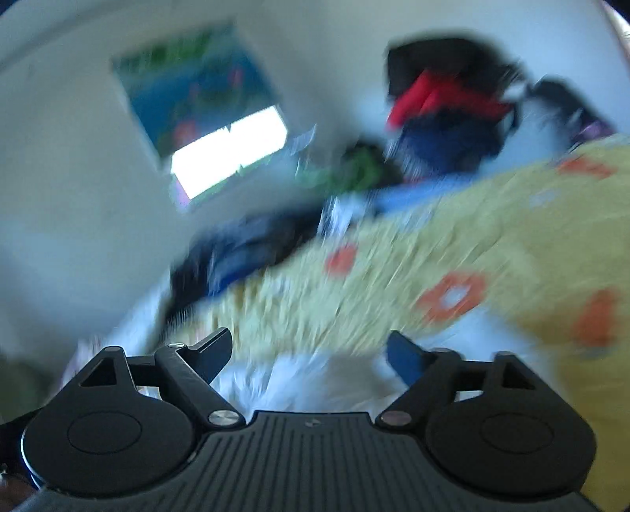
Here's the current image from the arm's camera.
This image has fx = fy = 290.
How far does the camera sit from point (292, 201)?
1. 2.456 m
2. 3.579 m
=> 1
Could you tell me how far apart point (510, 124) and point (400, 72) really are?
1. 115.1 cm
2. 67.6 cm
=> 2
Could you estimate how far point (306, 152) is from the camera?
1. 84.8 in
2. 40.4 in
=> 1
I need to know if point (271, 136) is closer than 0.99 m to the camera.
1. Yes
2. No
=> 2
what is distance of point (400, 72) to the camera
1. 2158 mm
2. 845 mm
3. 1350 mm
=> 3
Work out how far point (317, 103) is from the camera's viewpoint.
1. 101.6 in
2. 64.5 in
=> 1
